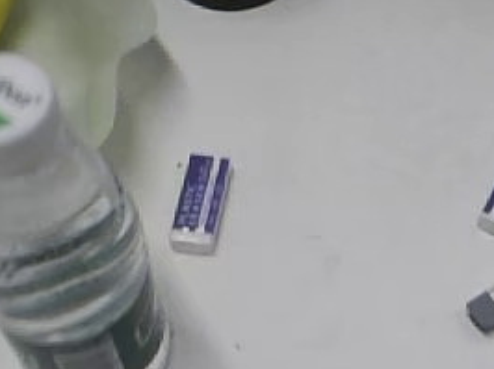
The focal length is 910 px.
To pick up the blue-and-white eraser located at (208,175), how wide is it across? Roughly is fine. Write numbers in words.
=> two centimetres
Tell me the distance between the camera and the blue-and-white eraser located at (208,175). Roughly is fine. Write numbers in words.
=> forty-four centimetres
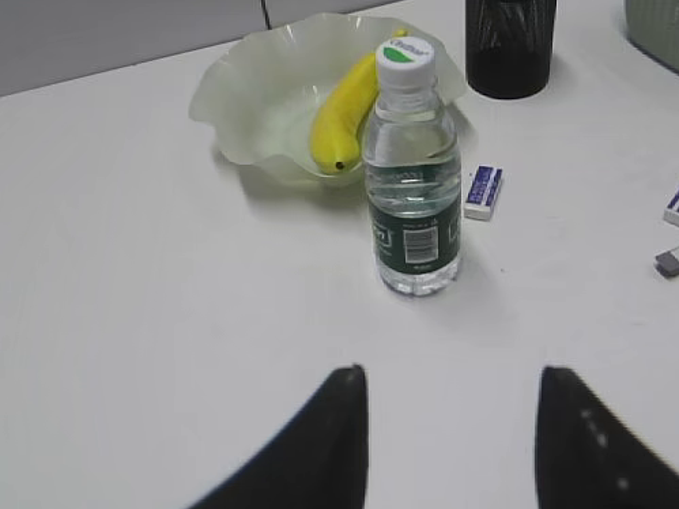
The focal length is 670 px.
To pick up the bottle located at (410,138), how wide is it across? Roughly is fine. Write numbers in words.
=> five centimetres
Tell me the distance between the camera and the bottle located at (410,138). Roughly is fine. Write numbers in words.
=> thirty-six centimetres
